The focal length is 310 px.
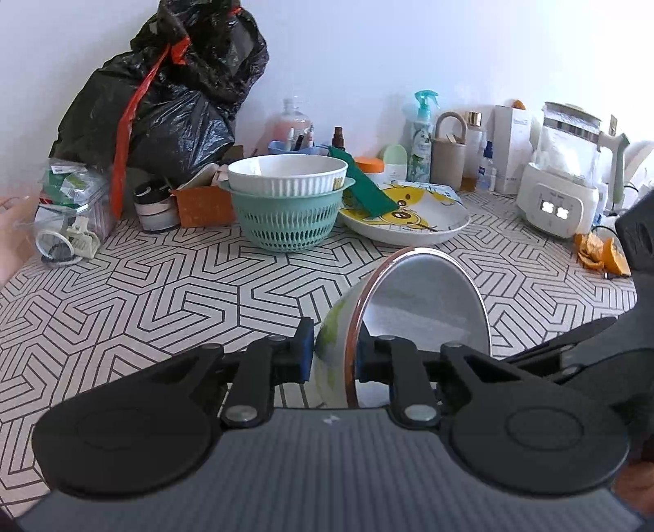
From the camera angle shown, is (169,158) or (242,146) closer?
(169,158)

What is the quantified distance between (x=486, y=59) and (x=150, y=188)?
740 millimetres

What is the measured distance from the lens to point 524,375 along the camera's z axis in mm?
69

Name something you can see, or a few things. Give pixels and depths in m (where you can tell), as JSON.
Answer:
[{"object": "teal colander", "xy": [286, 217], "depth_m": 0.307}, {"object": "white ribbed bowl", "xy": [286, 174]}, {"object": "black rubbish bag", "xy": [164, 94], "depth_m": 0.348}, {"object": "cartoon plate", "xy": [409, 221], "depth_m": 0.437}]

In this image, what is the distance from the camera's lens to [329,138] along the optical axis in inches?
22.20

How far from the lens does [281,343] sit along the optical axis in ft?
0.348

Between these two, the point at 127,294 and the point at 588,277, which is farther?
the point at 588,277

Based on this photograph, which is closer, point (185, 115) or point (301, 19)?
point (185, 115)

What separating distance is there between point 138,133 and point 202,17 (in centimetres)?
24.4

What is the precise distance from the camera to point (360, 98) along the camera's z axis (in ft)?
1.773

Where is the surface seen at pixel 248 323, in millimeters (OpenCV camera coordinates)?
(-71, 61, 253)

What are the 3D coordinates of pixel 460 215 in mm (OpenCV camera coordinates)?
(195, -56, 427)

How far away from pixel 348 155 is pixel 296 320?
0.336 meters

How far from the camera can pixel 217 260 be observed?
34.3 cm

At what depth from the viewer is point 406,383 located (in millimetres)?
74

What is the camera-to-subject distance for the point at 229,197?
40.0cm

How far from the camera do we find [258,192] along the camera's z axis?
11.57 inches

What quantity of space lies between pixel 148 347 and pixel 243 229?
173 mm
